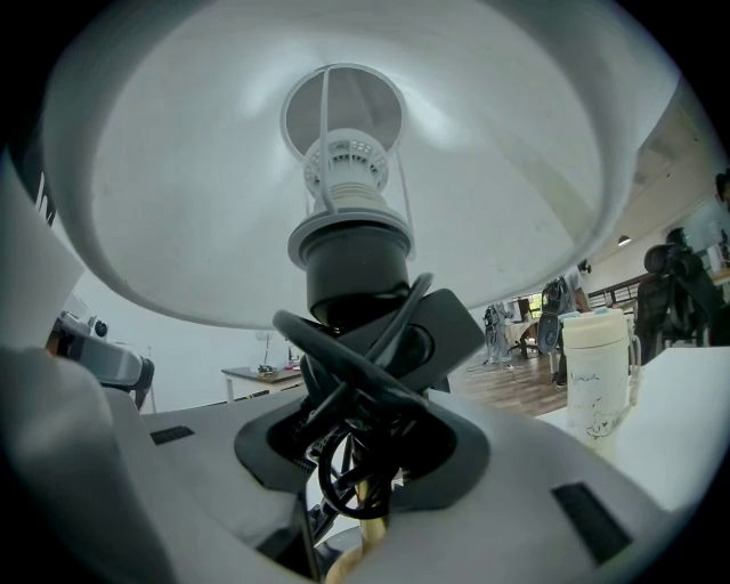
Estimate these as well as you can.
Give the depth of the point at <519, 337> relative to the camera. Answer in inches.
~104 inches

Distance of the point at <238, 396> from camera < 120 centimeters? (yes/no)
no

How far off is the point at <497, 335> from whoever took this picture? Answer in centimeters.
~300 centimeters

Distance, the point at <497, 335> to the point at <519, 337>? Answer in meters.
~0.44 meters

